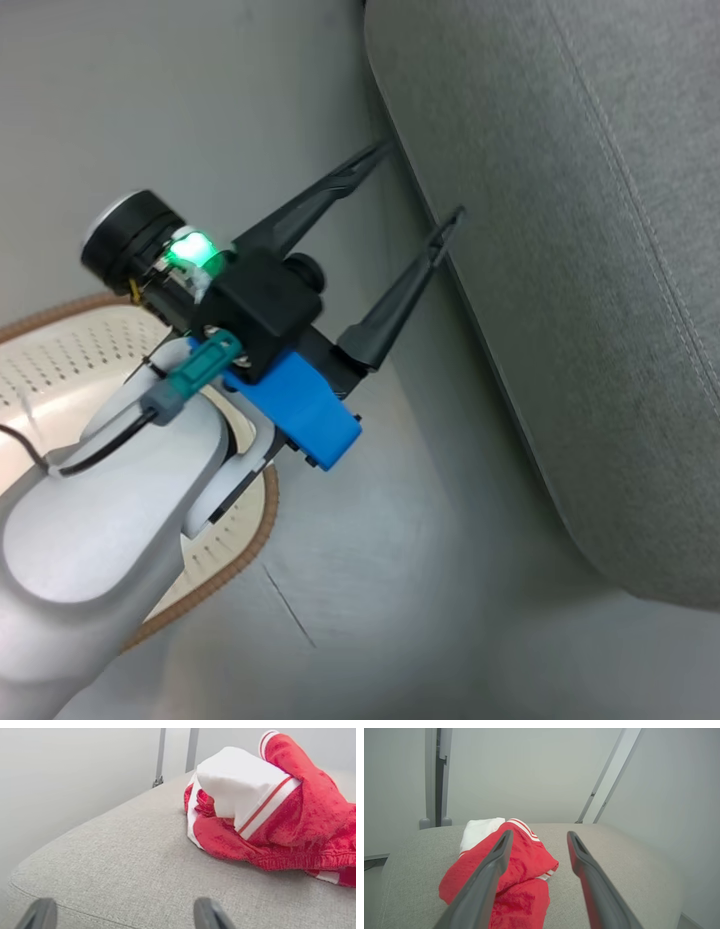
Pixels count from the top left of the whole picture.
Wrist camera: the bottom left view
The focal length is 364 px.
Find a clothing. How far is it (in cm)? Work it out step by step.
Pixel: (300, 828)
Endpoints: (260, 868), (329, 777)
Apparent size = √((329 - 260)² + (868 - 777)²) = 114 px
True size ≈ 10.1 cm
Depth = focal length · true size / apparent size = 364 · 10.1 / 114 = 32.2 cm
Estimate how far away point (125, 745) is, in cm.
114.7
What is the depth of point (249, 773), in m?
0.335
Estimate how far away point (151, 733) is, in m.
1.325
